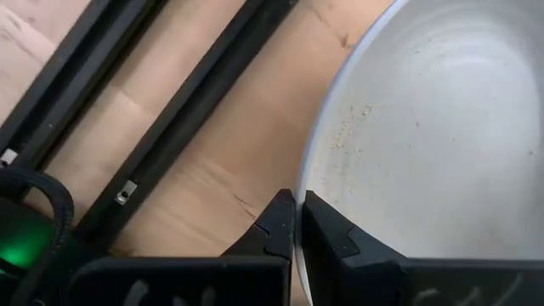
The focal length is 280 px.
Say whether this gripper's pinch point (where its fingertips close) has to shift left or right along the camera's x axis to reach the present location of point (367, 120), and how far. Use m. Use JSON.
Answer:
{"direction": "right", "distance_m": 0.031}

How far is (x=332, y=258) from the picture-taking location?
6.5 centimetres

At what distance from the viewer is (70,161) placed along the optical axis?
0.155 meters

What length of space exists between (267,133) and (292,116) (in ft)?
0.061

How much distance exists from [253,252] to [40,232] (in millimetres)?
132

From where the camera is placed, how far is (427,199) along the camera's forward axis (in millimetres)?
144

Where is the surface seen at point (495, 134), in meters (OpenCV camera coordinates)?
(0.119, -0.011, 0.146)

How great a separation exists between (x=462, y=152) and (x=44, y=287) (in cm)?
22.4

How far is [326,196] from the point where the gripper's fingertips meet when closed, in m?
0.016

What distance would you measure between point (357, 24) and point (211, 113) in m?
0.104

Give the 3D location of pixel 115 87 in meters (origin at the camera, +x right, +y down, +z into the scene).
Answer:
(-0.088, -0.038, 0.151)

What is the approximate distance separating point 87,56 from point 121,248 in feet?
0.365

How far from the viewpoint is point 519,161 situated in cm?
15.4

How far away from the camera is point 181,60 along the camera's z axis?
0.503ft

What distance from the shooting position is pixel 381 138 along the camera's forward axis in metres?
0.126

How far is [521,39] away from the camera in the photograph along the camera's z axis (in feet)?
0.427

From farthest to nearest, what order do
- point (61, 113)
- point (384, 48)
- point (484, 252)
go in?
1. point (484, 252)
2. point (61, 113)
3. point (384, 48)

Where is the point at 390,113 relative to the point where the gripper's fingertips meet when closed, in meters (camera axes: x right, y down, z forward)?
(0.043, -0.038, 0.014)

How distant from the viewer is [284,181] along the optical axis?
177 millimetres

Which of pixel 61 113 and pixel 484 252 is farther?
pixel 484 252

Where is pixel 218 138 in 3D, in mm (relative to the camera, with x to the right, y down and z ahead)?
(-33, -10, 166)

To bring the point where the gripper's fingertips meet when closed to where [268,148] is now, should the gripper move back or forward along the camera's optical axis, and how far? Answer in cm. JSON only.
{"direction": "forward", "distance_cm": 6.2}

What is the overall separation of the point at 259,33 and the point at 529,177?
0.571 feet

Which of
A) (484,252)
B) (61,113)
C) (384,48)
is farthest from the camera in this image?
(484,252)

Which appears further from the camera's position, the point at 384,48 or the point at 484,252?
the point at 484,252

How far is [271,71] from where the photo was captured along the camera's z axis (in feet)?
0.536

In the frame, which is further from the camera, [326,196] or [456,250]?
[456,250]
